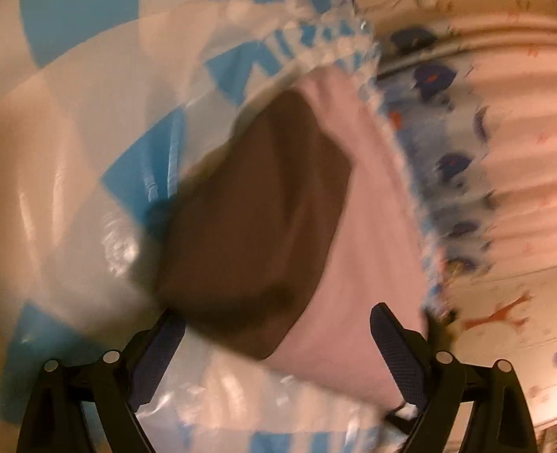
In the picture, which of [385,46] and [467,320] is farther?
[467,320]

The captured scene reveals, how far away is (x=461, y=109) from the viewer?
74.3cm

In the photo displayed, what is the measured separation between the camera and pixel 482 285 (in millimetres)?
1472

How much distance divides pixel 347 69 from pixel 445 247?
4.648ft

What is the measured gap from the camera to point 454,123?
807 mm

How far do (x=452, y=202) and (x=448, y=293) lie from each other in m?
0.636

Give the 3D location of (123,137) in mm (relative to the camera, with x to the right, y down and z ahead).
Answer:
(-64, -38, 83)

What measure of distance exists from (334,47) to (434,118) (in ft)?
2.308

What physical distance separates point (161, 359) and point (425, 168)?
126.9cm

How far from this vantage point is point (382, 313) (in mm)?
96

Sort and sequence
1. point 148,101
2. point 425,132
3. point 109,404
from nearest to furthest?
1. point 109,404
2. point 148,101
3. point 425,132

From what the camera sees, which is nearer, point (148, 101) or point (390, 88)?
point (148, 101)

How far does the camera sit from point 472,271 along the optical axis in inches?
55.50

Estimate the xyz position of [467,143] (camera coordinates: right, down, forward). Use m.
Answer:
(0.874, -0.398, 0.842)

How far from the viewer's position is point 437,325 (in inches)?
33.07

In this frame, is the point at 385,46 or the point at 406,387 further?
the point at 385,46

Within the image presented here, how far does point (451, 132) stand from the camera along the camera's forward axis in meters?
0.844

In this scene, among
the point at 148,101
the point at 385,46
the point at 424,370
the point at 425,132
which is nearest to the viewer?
the point at 424,370

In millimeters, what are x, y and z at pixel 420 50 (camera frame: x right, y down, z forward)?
(544, -686, 644)

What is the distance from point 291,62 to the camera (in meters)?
0.262

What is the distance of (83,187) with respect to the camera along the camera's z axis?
2.75 inches

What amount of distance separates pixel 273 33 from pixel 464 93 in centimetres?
95.8

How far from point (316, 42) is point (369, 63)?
33.9 centimetres
